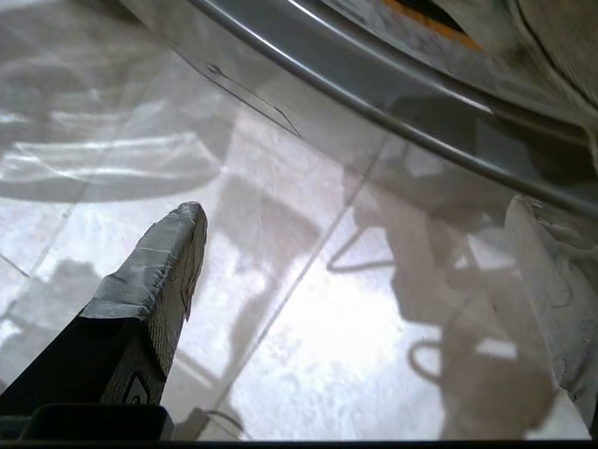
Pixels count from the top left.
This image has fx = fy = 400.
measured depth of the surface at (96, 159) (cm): 59.8
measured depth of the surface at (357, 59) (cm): 20.9
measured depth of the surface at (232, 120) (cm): 56.1
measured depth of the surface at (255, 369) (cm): 53.6
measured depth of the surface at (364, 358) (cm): 51.1
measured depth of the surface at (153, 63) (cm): 58.8
